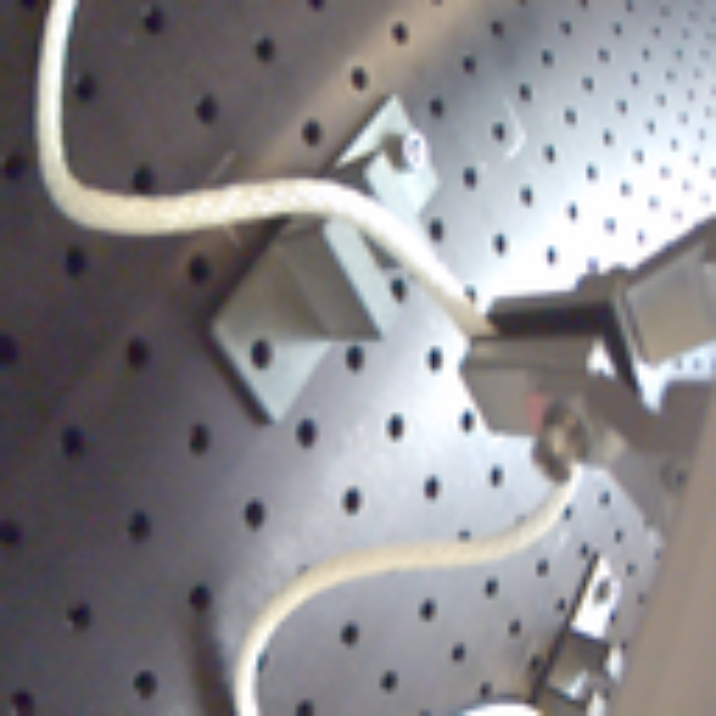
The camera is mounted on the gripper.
Check the photo: how much farther is the point at x=690, y=114 than the point at x=69, y=640? Tell me briefly.

About 21.1 cm further away.

How far is the point at x=282, y=131 located from the point at x=8, y=416? Answer in a sentence.

I get 9.8 cm.

How far does the camera sit from the point at x=304, y=662? Answer in a sentence.

Its depth is about 17.9 cm.

